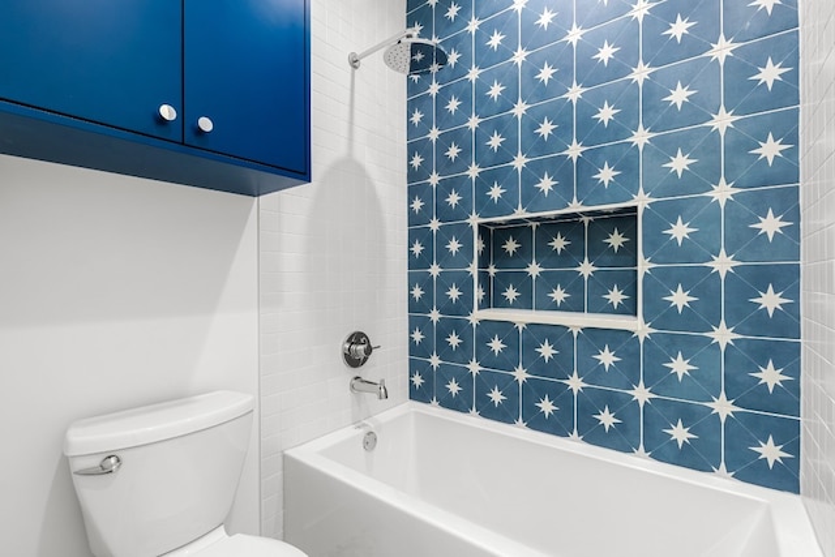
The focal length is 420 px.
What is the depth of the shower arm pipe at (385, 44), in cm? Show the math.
Endpoints: (348, 63), (416, 29)
True span: about 31.0 cm
Span in pixels = sqrt((416 - 348)^2 + (63 - 29)^2) = 76 px
Distance from the camera = focal length * true span / span in pixels = 420 * 31.0 / 76 = 171.3 cm
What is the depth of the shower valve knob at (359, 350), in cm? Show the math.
Endpoints: (368, 336), (344, 362)
True span: about 15.2 cm
Span in pixels = sqrt((368 - 344)^2 + (362 - 336)^2) = 35 px
Distance from the camera = focal length * true span / span in pixels = 420 * 15.2 / 35 = 182.4 cm
